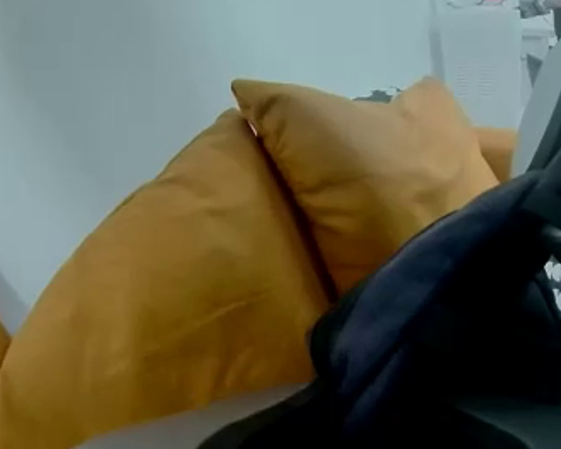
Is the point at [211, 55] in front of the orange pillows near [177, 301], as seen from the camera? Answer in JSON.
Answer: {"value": false}
